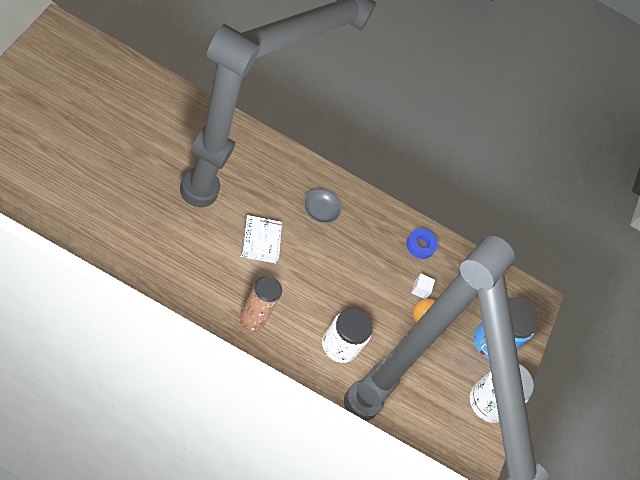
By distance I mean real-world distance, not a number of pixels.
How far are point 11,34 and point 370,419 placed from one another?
1.411m

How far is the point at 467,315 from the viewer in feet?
6.736

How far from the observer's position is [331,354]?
189.6 centimetres

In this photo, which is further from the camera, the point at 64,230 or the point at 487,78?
the point at 487,78

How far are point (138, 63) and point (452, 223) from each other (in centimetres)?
140.6

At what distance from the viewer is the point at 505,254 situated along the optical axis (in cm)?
139.5

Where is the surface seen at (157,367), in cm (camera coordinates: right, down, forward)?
(-26.6, 20.8, 161.0)

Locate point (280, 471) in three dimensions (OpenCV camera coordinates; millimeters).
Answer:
(-69, 403, 1715)

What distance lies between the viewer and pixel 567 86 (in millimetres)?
3700

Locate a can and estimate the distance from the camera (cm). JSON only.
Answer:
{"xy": [260, 303], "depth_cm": 179.7}

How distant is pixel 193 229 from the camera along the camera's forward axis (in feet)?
6.462

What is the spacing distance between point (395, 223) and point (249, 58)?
0.704 m

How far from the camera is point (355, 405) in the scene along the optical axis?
6.036ft

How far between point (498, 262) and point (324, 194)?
0.755m

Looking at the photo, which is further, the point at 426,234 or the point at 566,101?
the point at 566,101

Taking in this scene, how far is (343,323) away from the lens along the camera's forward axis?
1.846 m

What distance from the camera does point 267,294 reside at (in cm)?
179.0

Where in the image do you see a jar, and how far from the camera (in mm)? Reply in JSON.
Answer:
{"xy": [347, 335], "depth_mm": 1836}

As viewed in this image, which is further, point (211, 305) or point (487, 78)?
point (487, 78)
